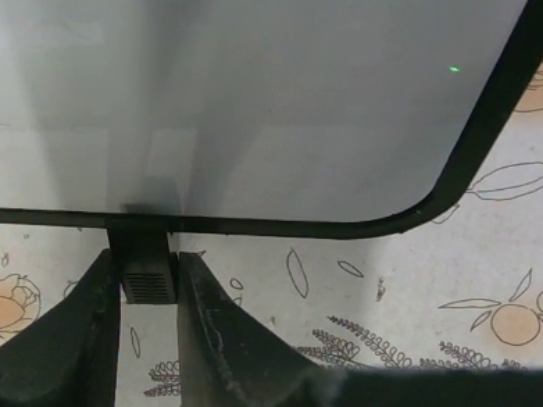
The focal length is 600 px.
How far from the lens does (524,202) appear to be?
16.5 centimetres

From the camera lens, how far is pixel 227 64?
92mm

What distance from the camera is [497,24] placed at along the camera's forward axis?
0.088 m

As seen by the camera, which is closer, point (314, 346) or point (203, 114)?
point (203, 114)

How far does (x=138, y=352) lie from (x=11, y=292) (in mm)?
40

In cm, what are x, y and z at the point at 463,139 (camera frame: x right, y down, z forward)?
(3.1, -1.1, 10.9)

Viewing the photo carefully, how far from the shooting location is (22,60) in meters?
0.090

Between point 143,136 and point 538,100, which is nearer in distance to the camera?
point 143,136

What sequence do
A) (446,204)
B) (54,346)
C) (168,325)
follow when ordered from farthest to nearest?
(168,325), (446,204), (54,346)

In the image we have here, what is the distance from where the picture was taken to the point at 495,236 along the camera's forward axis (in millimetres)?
165

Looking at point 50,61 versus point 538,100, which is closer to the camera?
point 50,61

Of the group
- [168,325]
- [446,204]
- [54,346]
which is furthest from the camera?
[168,325]

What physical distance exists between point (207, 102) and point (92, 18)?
0.024 m

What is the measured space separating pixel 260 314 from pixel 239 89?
0.271 ft

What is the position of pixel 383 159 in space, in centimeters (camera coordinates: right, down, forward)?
(1.9, -0.8, 11.3)

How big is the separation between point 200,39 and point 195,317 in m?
0.046

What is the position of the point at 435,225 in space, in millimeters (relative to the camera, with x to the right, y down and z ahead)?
(41, 6, 164)

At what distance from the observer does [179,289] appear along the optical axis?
0.129m

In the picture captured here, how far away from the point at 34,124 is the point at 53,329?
0.038 meters

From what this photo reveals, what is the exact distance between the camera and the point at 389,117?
0.338 feet

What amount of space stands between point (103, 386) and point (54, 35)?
5.3 centimetres

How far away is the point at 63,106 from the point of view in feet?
0.324

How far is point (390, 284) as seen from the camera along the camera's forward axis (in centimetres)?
16.4
